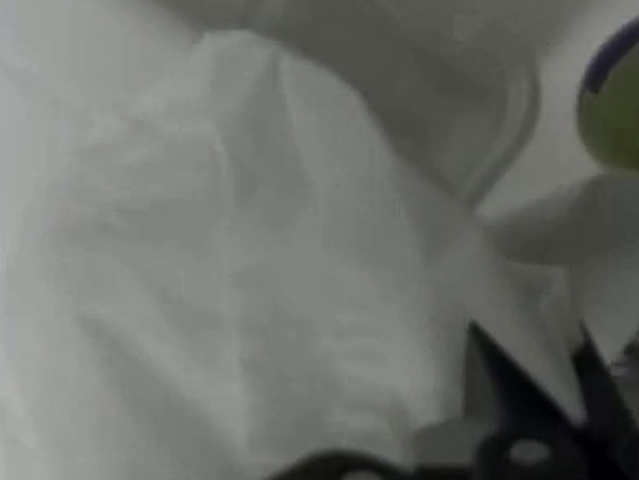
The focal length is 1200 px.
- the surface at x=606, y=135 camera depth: 32 centimeters.
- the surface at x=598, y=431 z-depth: 14 centimeters.
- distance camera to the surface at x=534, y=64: 34 centimeters.
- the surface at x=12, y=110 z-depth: 20 centimeters.
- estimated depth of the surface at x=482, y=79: 34 centimeters.
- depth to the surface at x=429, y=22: 33 centimeters.
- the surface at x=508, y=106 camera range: 35 centimeters.
